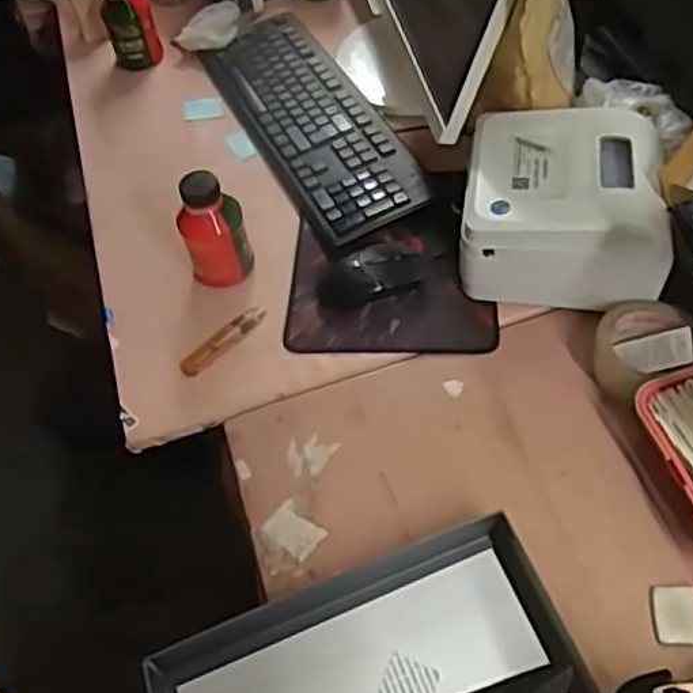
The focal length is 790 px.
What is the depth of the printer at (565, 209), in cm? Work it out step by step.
Edges: (461, 213), (669, 213)
Real size ≈ 21.2 cm
Size in pixels = 669 − 461 = 208 px
Depth = focal length × real size / size in pixels = 790 × 21.2 / 208 = 80.5 cm
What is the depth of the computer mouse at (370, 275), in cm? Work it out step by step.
Edges: (316, 293), (423, 256)
Real size ≈ 12.0 cm
Size in pixels = √((423 − 316)² + (293 − 256)²) = 113 px
Depth = focal length × real size / size in pixels = 790 × 12.0 / 113 = 83.9 cm
